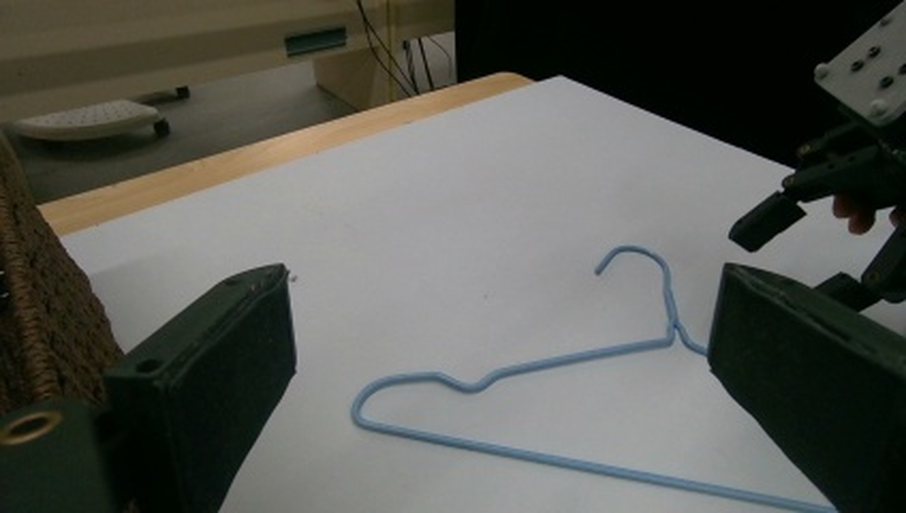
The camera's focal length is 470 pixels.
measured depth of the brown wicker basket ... 6.5 inches
